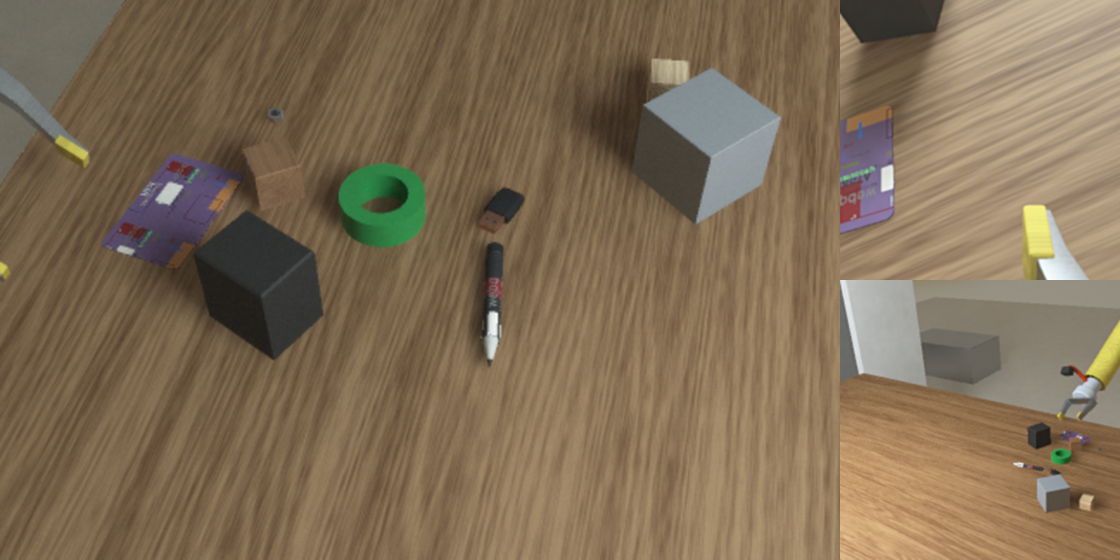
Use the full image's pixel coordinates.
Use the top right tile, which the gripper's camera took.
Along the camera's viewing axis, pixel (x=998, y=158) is 17 centimetres out.
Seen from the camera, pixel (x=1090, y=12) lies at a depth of 19 centimetres.
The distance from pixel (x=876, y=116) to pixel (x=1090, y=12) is 10 centimetres.
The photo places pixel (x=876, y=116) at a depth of 20 centimetres.
